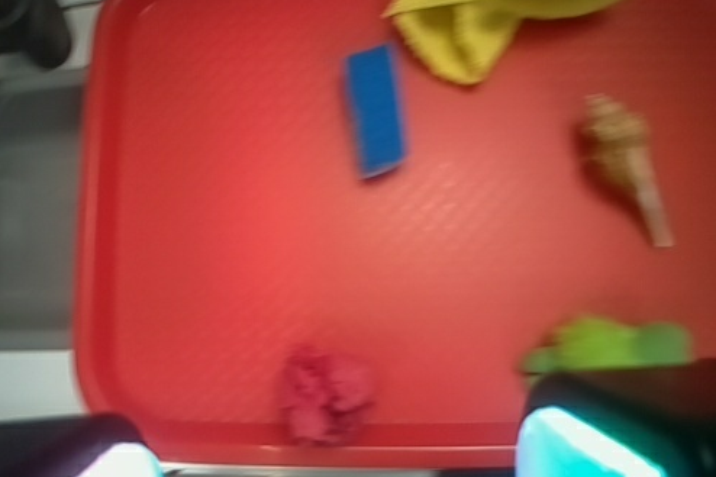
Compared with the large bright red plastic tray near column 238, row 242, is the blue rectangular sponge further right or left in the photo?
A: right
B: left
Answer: A: right
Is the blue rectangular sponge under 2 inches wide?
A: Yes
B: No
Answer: A: Yes
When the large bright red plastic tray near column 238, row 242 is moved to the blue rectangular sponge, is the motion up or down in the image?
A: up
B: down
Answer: A: up
